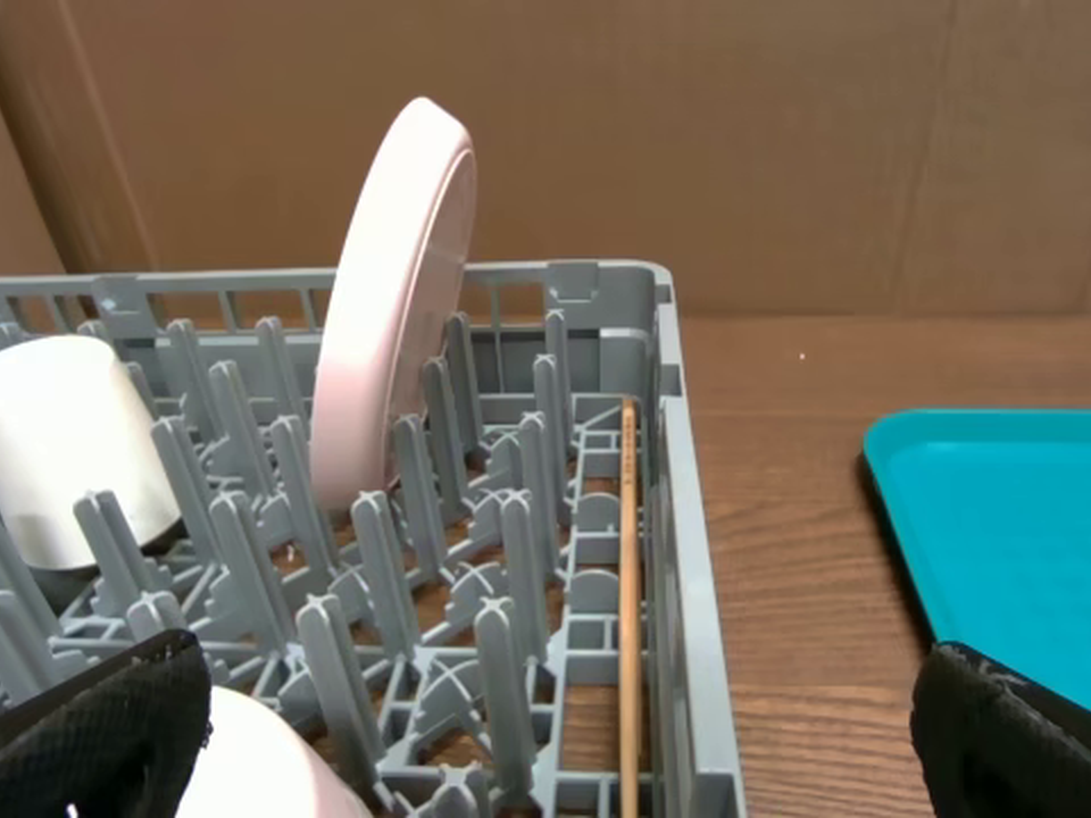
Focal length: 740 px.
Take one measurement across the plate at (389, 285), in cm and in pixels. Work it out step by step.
Real size ≈ 16.3 cm
Opposite edges: (341, 509), (442, 108)
Size in the image = √((442 − 341)² + (509 − 108)²) = 414 px
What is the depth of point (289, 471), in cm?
31.7
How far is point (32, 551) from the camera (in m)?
0.32
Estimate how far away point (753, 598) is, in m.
0.34
